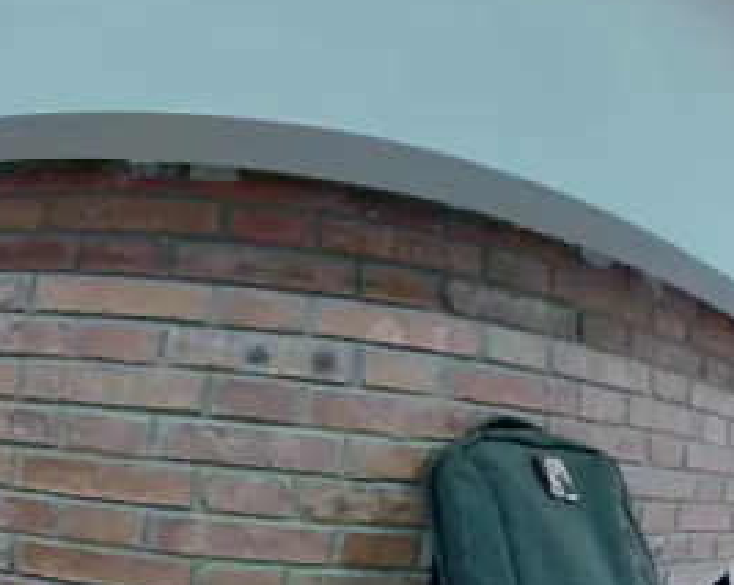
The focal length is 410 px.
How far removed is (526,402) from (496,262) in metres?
0.205

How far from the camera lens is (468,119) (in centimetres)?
51.1

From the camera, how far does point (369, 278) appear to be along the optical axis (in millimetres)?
571

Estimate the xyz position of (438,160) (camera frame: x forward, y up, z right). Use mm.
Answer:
(504, 149, 82)

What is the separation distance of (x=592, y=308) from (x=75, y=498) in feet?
2.659

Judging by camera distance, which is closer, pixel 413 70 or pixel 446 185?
pixel 413 70

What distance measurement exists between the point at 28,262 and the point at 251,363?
1.076 feet

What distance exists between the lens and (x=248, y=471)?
17.51 inches

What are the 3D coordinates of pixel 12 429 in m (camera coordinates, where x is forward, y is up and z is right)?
(0.362, -0.140, -0.426)

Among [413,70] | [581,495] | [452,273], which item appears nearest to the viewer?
[581,495]

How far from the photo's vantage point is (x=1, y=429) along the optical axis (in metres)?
0.356

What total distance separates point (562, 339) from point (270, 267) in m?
0.446

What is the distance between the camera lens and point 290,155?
1.632 ft

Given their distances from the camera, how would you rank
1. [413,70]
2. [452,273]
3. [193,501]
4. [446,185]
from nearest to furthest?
[193,501] < [413,70] < [446,185] < [452,273]

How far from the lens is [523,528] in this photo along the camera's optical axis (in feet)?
1.224

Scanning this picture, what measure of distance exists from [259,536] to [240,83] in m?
0.517

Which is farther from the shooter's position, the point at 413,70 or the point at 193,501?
the point at 413,70

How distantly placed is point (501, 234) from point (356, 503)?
0.446m

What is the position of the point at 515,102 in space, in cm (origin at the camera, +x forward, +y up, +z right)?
(54.7, 24.0, 18.8)

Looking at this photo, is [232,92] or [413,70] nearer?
[232,92]

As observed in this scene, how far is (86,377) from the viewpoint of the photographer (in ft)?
1.362

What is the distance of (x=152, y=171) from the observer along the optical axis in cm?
52.4

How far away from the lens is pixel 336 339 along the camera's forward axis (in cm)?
53.3
